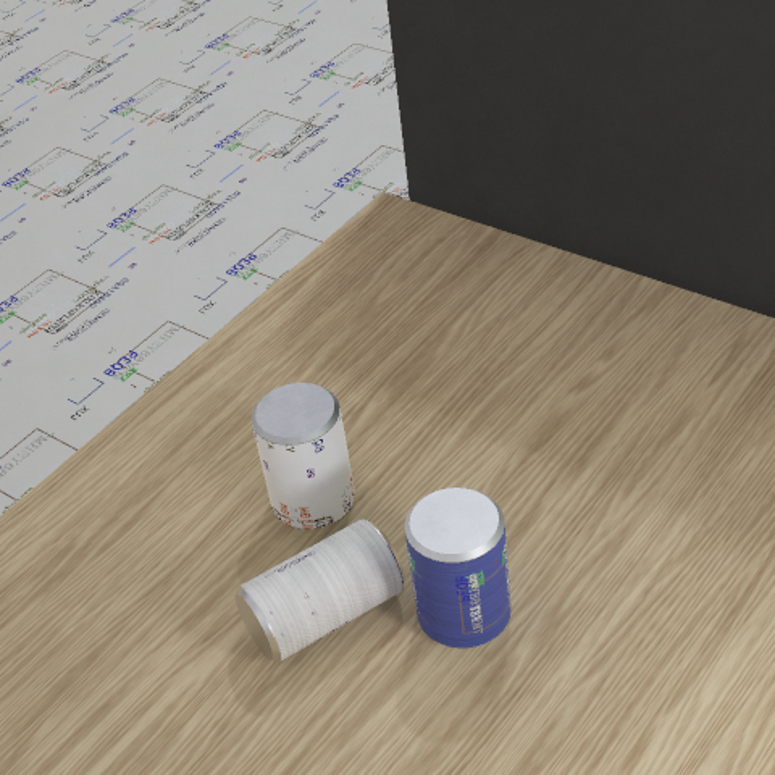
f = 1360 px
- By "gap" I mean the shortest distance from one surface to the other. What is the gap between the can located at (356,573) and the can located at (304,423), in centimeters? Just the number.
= 4.6
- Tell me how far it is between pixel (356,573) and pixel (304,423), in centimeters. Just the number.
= 13.4
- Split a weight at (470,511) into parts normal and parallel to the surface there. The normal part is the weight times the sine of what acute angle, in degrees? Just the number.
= 90
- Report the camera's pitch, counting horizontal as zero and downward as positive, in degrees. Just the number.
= 42
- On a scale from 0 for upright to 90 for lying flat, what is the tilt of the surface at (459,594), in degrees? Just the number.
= 0
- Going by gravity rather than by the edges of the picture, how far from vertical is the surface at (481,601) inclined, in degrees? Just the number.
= 0
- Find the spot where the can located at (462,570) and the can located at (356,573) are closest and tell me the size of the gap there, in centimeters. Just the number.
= 0.9
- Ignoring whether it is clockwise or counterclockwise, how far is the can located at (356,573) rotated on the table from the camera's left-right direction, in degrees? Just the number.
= 33
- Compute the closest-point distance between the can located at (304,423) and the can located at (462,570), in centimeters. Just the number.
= 11.1
